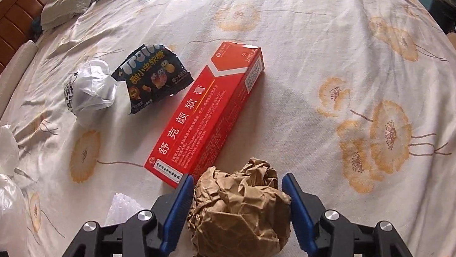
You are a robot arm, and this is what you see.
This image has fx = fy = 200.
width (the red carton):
48 millimeters
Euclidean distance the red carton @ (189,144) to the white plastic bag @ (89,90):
154 millimeters
